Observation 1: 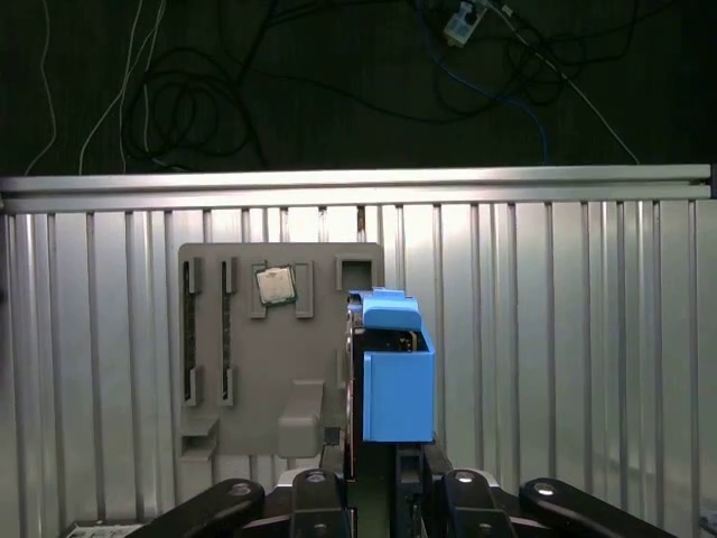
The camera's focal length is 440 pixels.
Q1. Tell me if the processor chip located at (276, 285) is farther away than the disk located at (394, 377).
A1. Yep.

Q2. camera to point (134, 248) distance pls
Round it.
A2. Roughly 45 cm.

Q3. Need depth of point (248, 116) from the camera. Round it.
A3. Roughly 127 cm.

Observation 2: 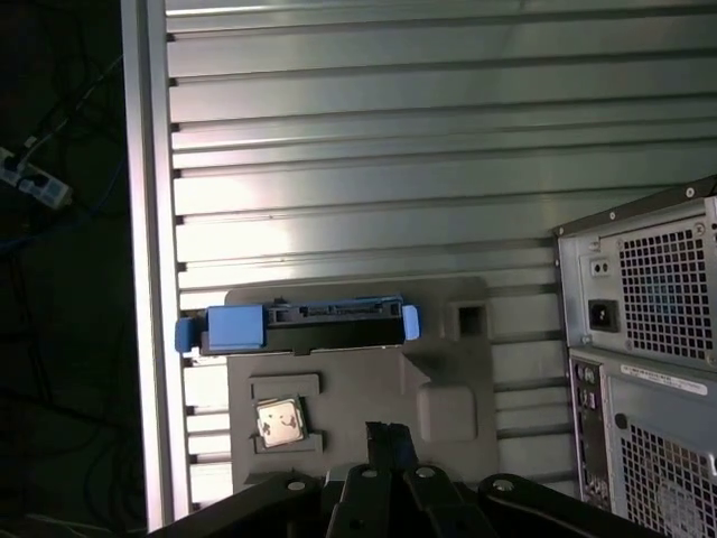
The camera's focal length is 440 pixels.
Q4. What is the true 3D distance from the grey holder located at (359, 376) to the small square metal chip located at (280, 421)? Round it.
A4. Roughly 7 cm.

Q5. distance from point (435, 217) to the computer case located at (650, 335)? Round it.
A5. Roughly 18 cm.

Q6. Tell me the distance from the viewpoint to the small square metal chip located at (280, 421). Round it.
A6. Roughly 35 cm.

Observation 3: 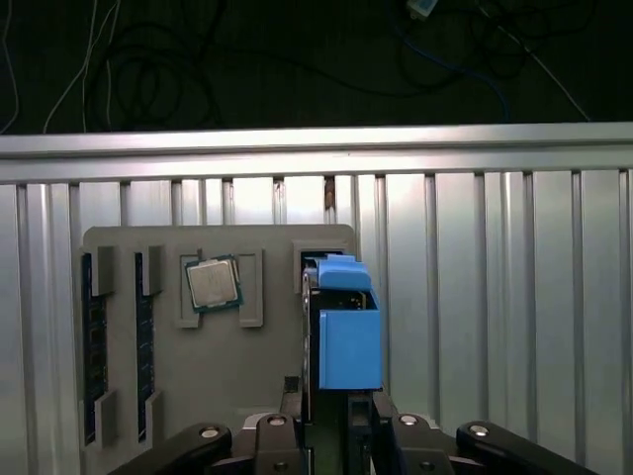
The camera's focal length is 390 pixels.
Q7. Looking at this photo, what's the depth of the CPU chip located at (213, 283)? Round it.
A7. Roughly 28 cm.

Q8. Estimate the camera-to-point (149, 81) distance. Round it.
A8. Roughly 111 cm.

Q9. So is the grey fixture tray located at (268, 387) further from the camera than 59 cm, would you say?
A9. Nope.

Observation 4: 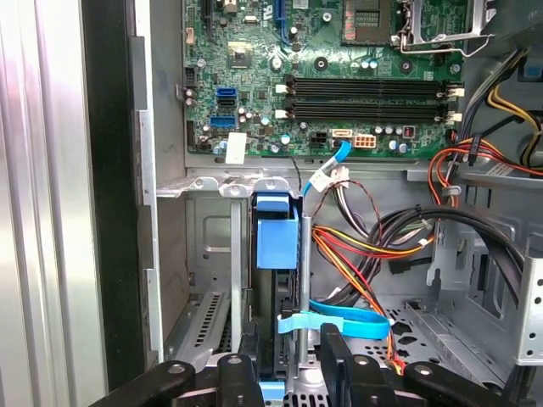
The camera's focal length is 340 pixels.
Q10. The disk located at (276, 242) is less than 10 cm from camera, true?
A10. Nope.

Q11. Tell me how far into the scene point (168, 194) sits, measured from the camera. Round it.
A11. Roughly 17 cm.

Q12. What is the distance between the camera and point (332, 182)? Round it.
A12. Roughly 31 cm.

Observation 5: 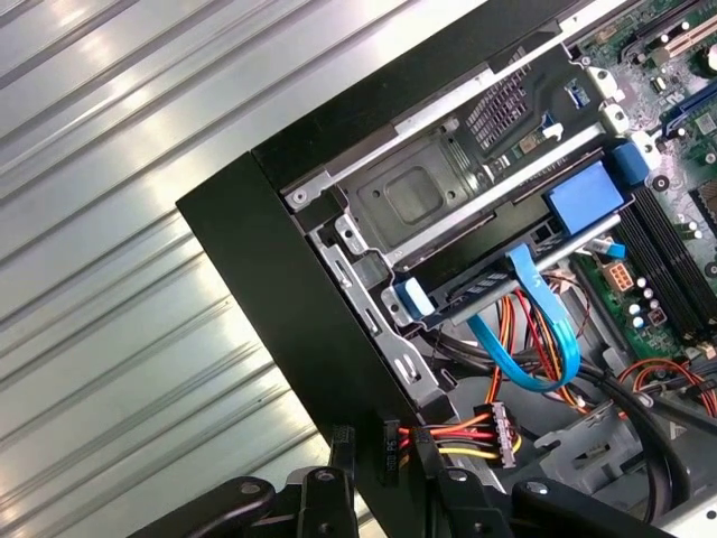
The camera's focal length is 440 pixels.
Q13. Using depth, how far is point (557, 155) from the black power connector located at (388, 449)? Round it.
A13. Roughly 14 cm.

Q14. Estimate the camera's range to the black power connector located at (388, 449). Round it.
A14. Roughly 16 cm.

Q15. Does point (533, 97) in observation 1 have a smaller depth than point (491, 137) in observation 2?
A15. Nope.

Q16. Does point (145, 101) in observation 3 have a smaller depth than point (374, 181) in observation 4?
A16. Nope.

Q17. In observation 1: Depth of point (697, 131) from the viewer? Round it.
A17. Roughly 134 cm.

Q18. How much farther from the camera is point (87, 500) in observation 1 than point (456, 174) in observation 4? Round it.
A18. 16 cm.

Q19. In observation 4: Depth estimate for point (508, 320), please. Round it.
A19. Roughly 23 cm.

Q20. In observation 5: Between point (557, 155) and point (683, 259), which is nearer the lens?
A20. Point (557, 155).

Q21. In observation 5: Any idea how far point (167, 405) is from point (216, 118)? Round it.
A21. Roughly 23 cm.

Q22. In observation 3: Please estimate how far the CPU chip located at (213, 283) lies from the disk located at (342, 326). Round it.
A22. Roughly 18 cm.

